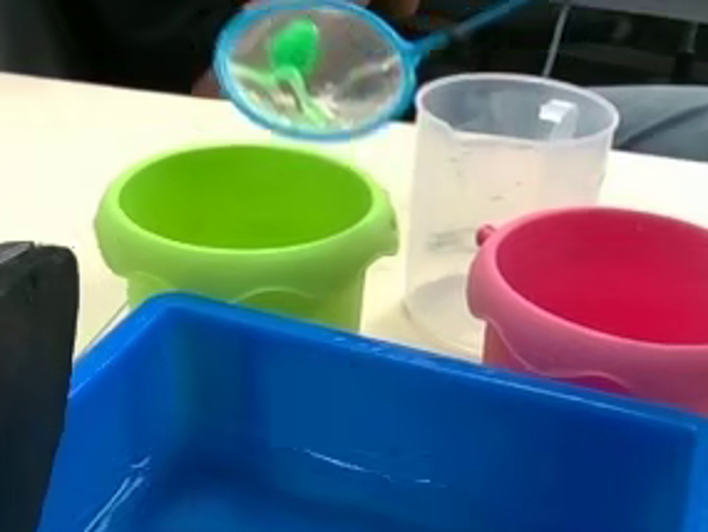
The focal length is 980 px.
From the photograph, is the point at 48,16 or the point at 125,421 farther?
the point at 48,16

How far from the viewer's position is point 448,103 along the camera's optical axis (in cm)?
42.6

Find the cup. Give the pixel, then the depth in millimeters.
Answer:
[512, 195], 413 millimeters

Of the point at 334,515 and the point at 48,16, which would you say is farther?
the point at 48,16

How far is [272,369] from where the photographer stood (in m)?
0.322

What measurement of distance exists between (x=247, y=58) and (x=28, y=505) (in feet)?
1.375

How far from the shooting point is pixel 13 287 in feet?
0.252

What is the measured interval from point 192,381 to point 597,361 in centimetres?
13.5

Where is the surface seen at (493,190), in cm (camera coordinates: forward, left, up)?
(41.6, -5.8, 3.2)

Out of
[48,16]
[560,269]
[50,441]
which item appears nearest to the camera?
[50,441]

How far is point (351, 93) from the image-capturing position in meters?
0.453

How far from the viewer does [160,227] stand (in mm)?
405

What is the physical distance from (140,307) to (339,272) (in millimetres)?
73

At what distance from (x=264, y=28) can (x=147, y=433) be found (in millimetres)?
230

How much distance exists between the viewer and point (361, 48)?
0.450 metres

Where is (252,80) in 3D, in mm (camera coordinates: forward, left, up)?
(478, 51, 90)

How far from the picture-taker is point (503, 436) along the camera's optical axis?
0.981ft

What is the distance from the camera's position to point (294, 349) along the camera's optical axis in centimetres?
31.6
